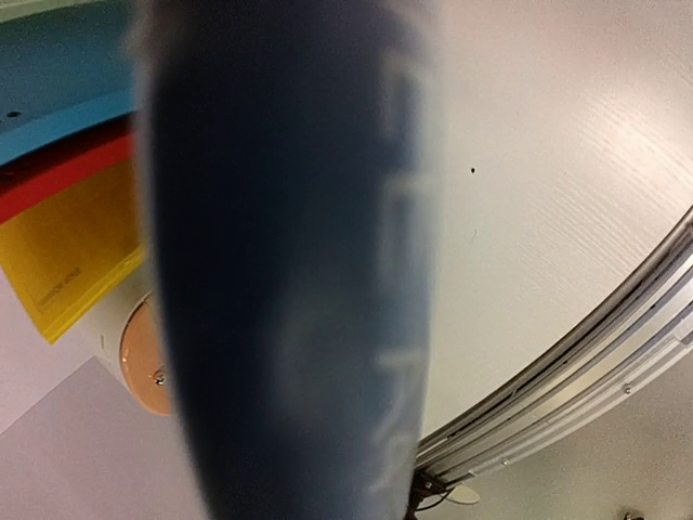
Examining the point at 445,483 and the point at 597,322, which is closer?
the point at 597,322

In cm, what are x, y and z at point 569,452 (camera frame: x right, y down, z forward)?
(32.4, 26.9, 40.7)

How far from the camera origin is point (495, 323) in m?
0.387

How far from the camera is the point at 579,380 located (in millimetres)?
346

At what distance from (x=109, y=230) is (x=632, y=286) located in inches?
20.05

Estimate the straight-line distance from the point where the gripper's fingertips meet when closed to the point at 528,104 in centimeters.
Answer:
29.0

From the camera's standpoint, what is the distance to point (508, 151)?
0.289m

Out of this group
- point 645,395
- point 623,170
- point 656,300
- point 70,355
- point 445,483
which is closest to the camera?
point 623,170

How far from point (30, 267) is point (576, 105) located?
51.4 cm

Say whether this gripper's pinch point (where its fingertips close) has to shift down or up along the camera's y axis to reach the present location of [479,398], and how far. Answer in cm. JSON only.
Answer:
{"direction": "down", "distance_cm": 13.4}

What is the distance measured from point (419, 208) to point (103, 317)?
43.5 cm

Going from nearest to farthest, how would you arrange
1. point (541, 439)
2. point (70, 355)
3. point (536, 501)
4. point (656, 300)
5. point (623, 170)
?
point (623, 170)
point (656, 300)
point (541, 439)
point (536, 501)
point (70, 355)

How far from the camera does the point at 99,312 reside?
45.1cm

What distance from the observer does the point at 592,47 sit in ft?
0.673

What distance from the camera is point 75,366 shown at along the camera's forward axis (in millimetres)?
776

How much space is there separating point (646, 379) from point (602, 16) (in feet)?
1.171

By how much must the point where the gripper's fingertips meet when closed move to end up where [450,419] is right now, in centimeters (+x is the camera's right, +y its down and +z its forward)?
(17.1, 18.8, 41.9)

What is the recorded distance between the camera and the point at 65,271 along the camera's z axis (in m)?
0.290

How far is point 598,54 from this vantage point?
0.206 m

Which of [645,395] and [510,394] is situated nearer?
[645,395]

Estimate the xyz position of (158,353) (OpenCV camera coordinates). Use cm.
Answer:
(-24.7, 12.7, 46.0)

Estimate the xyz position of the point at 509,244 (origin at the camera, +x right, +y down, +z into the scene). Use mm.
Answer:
(164, -16, 332)

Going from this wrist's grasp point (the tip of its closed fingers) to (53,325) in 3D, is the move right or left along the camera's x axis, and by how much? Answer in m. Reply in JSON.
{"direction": "left", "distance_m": 0.258}

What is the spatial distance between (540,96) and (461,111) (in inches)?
2.79

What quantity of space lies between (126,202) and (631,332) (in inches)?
21.03

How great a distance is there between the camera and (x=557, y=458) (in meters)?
0.424

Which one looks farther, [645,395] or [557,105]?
[645,395]
